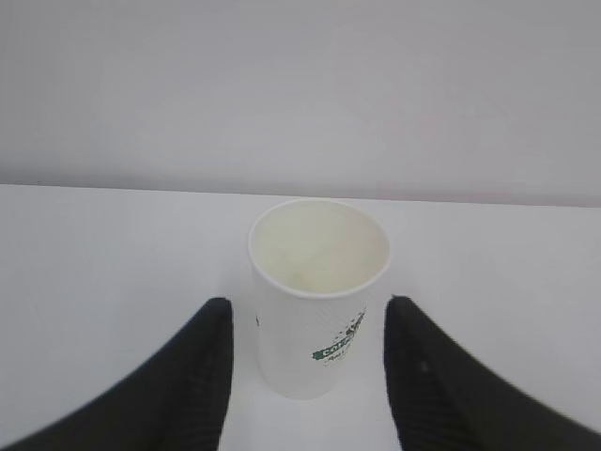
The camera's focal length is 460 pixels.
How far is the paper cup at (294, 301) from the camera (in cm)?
31.0
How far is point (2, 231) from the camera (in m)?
0.412
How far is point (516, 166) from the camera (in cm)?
53.3
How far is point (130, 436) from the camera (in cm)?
6.5
